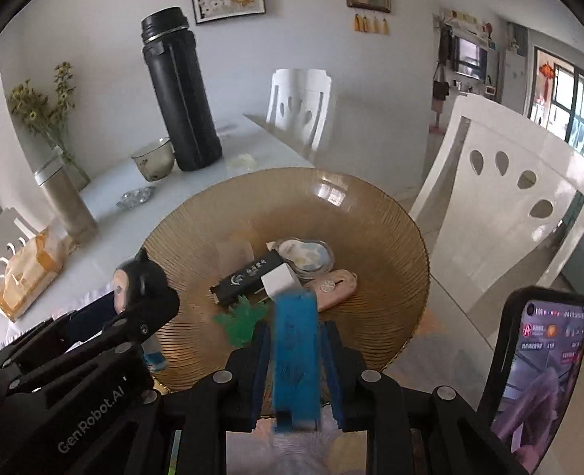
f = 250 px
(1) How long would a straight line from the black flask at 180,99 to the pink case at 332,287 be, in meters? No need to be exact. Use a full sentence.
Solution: The black flask at 180,99 and the pink case at 332,287 are 0.44 meters apart.
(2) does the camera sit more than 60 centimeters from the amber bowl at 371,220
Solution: no
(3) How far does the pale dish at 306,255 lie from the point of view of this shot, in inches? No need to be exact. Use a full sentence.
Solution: From the lens, the pale dish at 306,255 is about 10 inches away.
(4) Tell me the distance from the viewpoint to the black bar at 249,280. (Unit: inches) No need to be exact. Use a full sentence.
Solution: Relative to the camera, the black bar at 249,280 sits at a depth of 9 inches.
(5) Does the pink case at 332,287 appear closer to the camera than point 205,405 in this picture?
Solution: no
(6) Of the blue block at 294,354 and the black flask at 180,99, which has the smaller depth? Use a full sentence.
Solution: Of the blue block at 294,354 and the black flask at 180,99, the camera is closer to the blue block.
